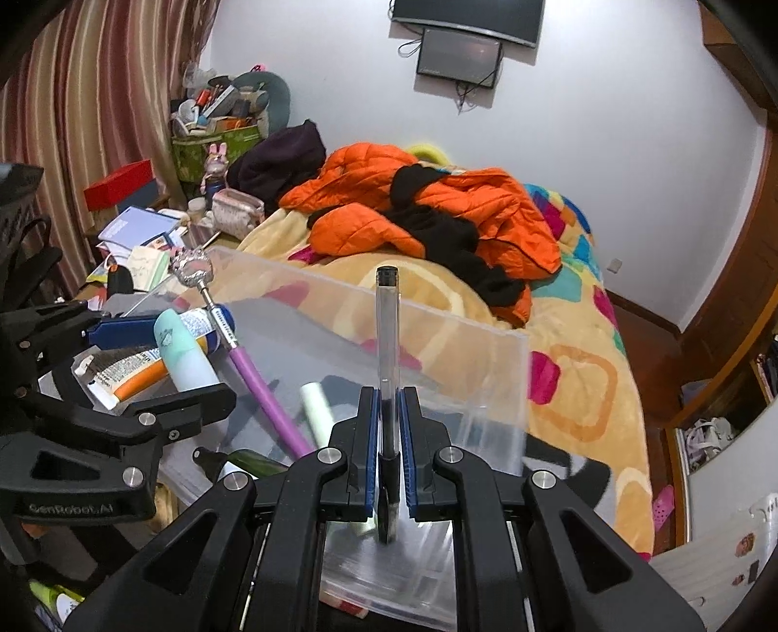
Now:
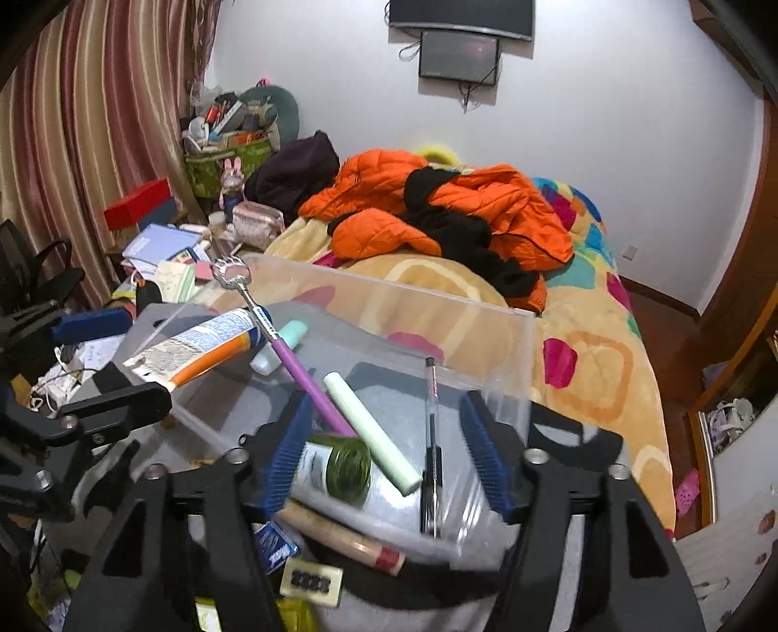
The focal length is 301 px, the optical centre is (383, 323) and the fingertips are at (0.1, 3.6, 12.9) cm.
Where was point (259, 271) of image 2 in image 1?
[229, 264]
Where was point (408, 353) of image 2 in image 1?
[382, 366]
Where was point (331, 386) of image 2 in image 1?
[307, 397]
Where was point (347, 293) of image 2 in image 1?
[321, 293]
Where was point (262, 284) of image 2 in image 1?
[234, 275]
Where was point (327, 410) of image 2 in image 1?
[288, 431]
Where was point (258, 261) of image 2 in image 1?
[225, 255]
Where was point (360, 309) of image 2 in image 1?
[334, 311]
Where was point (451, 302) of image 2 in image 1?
[429, 314]
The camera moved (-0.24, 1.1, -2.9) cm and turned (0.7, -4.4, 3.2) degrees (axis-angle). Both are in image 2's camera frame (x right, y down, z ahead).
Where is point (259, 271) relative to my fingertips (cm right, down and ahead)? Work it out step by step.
Same point in image 1: (229, 264)
Lens distortion: too large to triangulate
Depth by eye ≈ 26.5 cm
Right of the camera ≈ -11.7 cm
Down from the camera ≈ -4.9 cm
Offset = (right, down, depth) - fingertips = (-11.7, -4.9, 26.5) - (0.1, 3.6, 12.9) = (-11.8, -8.5, 13.6) cm
Between the fingers? no
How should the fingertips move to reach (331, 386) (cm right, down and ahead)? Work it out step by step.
Same point in image 1: (307, 397)
Lens distortion: too large to triangulate
Depth by eye ≈ 21.8 cm
Right of the camera = (x - centre x) × depth / focal length = (331 - 383) × 21.8 / 301 = -3.8 cm
Down from the camera = (y - centre y) × depth / focal length = (386 - 323) × 21.8 / 301 = 4.6 cm
Offset = (right, down, depth) - fingertips = (-3.8, 4.6, 21.8) - (0.1, 3.6, 12.9) = (-3.9, 1.0, 8.9) cm
Between the fingers? no
